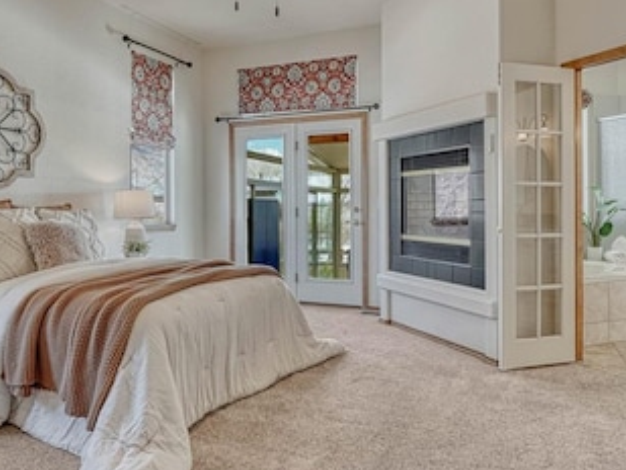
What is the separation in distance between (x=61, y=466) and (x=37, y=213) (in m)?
2.01

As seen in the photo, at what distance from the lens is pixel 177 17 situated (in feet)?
17.3

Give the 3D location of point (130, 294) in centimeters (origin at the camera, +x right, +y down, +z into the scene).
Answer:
(-84, 27, 255)

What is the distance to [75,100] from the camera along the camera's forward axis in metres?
4.53

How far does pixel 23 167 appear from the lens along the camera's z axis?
4026 mm

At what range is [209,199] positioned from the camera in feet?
21.0

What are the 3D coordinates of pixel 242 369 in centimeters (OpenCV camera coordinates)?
(-39, 72, 309)

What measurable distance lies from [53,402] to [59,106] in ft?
8.87

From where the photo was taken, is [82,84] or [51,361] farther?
[82,84]

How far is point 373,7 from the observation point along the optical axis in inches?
202

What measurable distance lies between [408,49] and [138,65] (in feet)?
8.19

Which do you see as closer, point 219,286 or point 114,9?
point 219,286

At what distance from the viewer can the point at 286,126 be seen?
20.1 feet

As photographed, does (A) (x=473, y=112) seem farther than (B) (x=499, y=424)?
Yes

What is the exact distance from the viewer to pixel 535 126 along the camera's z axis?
12.7 feet

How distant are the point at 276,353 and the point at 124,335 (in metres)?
1.27

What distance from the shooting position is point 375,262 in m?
5.81

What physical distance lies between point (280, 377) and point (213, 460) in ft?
3.53

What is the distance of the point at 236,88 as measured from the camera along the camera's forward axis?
20.5 feet

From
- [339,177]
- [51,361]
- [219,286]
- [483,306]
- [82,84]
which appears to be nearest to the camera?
[51,361]

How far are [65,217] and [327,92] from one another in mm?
3058

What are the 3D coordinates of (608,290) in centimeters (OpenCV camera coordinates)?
(224, 42, 452)

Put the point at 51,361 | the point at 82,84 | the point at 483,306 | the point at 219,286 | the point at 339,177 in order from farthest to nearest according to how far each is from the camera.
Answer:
the point at 339,177 → the point at 82,84 → the point at 483,306 → the point at 219,286 → the point at 51,361
